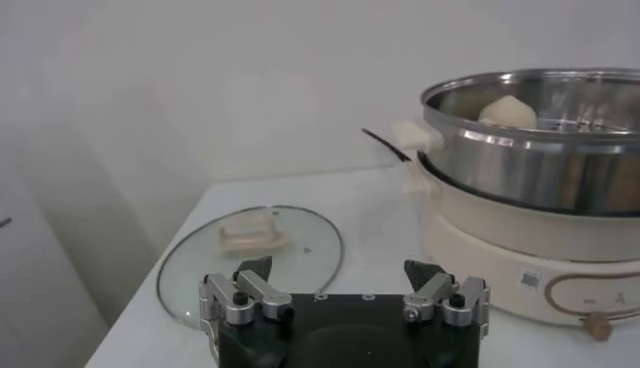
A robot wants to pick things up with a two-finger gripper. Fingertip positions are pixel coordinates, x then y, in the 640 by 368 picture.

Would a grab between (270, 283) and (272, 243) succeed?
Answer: No

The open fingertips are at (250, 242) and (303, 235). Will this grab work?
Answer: No

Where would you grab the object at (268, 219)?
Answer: [[267, 253], [279, 227]]

